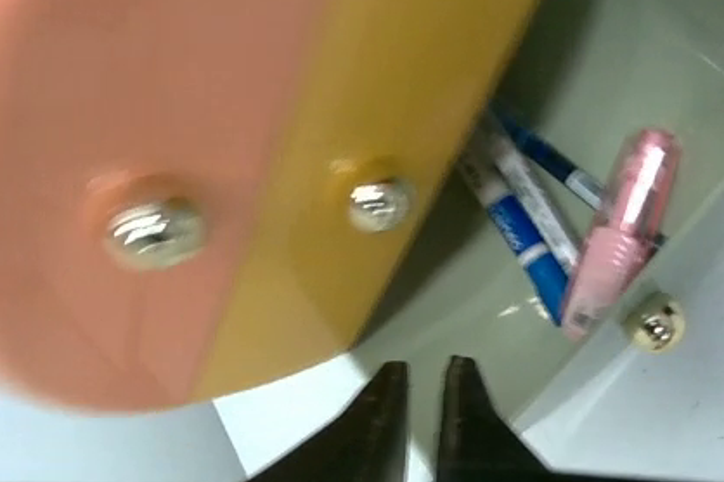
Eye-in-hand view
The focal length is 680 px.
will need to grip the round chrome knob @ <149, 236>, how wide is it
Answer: 1.6 centimetres
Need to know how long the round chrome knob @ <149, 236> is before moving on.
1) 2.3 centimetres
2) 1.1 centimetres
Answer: 1
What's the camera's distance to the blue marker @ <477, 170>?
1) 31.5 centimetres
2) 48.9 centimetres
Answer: 1
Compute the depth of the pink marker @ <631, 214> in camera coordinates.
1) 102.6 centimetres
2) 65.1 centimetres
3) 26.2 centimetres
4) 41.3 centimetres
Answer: 3
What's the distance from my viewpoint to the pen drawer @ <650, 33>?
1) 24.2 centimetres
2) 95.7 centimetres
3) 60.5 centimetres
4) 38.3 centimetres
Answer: 1
